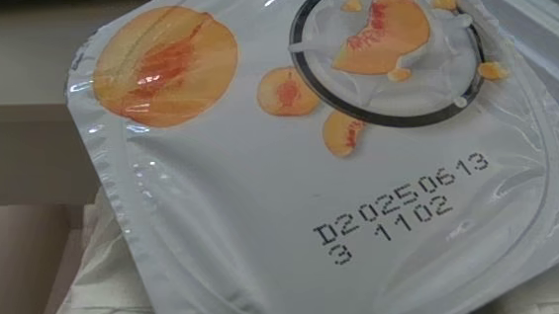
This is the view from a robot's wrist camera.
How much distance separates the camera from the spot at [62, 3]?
20.8 inches.
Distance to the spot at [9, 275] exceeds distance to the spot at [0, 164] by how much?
12.5 inches.
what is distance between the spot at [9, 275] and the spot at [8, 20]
15.3 inches.
